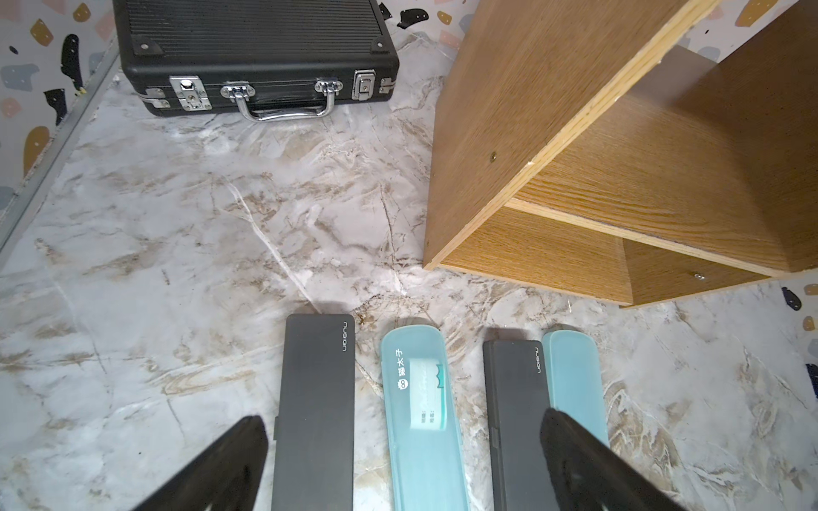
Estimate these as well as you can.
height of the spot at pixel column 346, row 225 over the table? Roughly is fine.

0 mm

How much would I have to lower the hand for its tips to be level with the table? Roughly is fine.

227 mm

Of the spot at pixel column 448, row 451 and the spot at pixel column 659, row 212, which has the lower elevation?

the spot at pixel column 448, row 451

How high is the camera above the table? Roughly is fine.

329 mm

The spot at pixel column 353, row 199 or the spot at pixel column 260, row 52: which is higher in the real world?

the spot at pixel column 260, row 52

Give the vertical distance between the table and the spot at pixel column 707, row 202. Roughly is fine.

172 mm

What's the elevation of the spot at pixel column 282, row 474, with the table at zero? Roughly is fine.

26 mm

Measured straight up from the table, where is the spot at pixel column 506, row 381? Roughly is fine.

25 mm

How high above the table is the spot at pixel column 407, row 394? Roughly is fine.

19 mm

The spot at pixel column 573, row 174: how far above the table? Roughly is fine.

172 mm

